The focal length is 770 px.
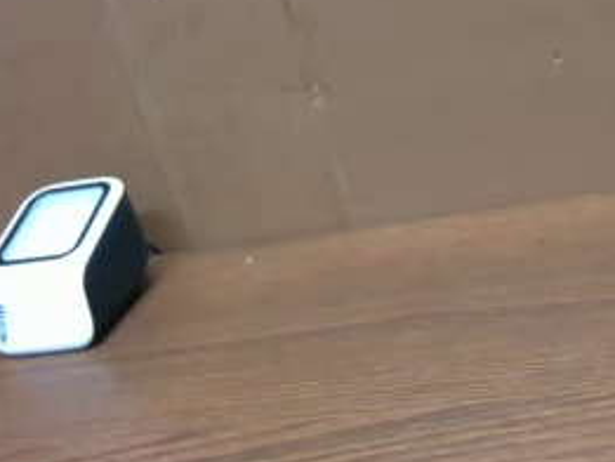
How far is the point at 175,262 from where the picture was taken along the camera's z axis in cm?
69.8

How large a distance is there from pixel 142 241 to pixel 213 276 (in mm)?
68

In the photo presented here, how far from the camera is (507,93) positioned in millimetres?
582

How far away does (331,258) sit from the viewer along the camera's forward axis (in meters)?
0.621

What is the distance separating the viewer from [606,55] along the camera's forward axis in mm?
548

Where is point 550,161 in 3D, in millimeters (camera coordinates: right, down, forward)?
(196, -57, 596)

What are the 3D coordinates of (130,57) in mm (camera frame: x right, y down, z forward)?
(-136, -139, 653)

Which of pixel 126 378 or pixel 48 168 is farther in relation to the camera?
pixel 48 168

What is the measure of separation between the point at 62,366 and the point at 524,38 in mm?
409

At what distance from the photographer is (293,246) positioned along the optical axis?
66.2 cm

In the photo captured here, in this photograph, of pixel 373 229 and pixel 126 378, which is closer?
pixel 126 378

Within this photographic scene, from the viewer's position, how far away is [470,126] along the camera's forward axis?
0.602 metres

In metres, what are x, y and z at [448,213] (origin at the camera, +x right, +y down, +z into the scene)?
(0.121, -0.015, 0.639)

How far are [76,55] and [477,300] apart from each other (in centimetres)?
38.7

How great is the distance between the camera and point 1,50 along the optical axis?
2.238 ft

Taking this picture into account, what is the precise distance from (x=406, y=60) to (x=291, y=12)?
0.311 ft

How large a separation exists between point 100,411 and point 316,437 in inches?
6.27

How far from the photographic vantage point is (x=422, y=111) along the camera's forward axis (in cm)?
60.7

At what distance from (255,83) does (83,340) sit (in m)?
0.233

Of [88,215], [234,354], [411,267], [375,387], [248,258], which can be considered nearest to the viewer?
[375,387]

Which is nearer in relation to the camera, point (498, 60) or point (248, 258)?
point (498, 60)

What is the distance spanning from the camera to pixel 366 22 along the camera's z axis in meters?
0.588

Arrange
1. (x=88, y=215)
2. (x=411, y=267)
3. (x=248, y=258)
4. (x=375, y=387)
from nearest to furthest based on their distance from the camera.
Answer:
(x=375, y=387), (x=411, y=267), (x=88, y=215), (x=248, y=258)
